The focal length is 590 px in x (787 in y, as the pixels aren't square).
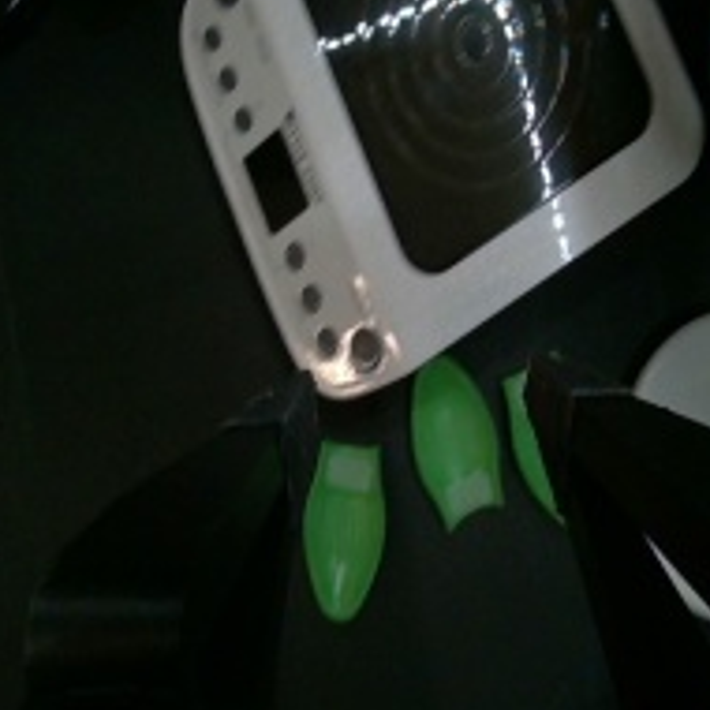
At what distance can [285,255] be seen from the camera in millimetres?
242

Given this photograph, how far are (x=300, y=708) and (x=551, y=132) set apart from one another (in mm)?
208

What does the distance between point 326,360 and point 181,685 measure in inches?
6.59

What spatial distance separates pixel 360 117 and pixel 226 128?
0.06m

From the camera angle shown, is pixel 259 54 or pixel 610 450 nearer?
pixel 610 450

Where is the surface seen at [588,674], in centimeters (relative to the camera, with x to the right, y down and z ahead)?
(10.0, 10.2, 24.8)

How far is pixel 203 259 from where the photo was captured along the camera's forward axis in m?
0.26

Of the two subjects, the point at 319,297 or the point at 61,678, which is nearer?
the point at 61,678

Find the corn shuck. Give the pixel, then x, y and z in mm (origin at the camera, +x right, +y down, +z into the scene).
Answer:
(349, 521), at (-2, 51, 245)

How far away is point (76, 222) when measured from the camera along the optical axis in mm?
267

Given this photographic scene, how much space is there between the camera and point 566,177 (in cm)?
23.8

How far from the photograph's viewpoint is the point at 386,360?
0.765ft

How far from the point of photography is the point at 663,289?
0.835 feet

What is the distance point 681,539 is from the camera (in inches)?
3.17

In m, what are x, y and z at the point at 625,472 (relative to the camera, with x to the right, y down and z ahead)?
(0.045, 0.015, 0.096)

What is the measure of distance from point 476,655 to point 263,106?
0.19 m

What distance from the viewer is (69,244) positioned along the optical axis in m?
0.27

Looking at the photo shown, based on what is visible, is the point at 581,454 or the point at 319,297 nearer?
the point at 581,454
